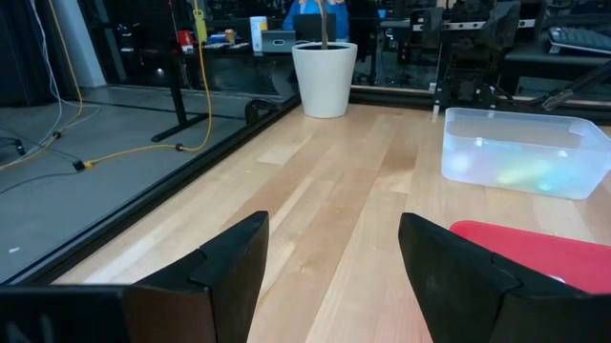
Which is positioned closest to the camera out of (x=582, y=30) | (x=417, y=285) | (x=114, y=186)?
(x=417, y=285)

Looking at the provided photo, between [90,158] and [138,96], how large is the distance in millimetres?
1765

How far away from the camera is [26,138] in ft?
8.768

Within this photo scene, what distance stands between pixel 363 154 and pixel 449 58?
31.2cm

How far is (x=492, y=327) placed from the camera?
6.0 centimetres

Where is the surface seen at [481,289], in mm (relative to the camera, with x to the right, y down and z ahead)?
(36, 24, 63)

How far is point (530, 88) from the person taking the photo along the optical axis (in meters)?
0.911

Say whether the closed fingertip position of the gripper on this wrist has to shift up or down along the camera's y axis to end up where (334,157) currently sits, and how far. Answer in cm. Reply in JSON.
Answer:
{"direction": "up", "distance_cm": 4.7}

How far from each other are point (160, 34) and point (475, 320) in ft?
8.576

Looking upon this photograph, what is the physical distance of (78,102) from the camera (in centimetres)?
361.2

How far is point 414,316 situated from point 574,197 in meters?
0.289

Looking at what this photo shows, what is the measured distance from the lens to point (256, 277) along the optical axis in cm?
8.9

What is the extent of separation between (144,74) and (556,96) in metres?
4.236

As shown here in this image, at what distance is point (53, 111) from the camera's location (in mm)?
3308

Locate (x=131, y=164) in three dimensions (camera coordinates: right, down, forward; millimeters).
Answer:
(-1270, -75, 2202)

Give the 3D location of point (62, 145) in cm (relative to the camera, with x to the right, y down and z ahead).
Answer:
(-202.6, -24.3, 251.8)

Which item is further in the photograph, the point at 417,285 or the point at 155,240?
the point at 155,240

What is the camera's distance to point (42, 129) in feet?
9.360

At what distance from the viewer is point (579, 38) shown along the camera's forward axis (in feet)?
2.949

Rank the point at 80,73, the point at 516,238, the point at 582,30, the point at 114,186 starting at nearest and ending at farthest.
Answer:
1. the point at 516,238
2. the point at 582,30
3. the point at 114,186
4. the point at 80,73

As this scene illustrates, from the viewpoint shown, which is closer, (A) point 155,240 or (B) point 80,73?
(A) point 155,240

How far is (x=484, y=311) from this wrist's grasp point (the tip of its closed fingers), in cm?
5.4

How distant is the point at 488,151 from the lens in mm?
385

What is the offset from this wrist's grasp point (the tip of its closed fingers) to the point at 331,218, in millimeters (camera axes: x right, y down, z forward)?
(17, 32, 250)

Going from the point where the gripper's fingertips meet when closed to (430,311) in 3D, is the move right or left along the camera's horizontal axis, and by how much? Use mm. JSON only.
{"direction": "right", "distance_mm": 23}

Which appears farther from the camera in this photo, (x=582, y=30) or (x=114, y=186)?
(x=114, y=186)

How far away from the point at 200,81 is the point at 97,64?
1.489 m
